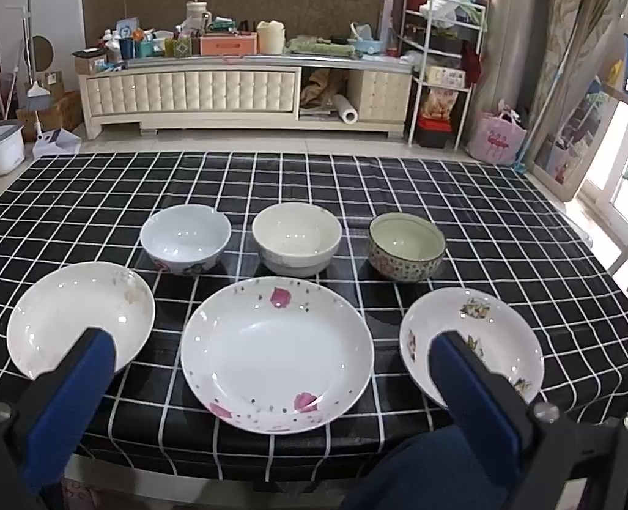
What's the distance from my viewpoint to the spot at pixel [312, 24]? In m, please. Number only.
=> 1.76
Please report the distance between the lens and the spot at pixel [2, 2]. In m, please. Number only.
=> 1.25
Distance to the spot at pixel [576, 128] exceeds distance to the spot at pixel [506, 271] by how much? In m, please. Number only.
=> 1.47
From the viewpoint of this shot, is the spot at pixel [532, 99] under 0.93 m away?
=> No.
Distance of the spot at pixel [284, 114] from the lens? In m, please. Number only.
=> 1.78
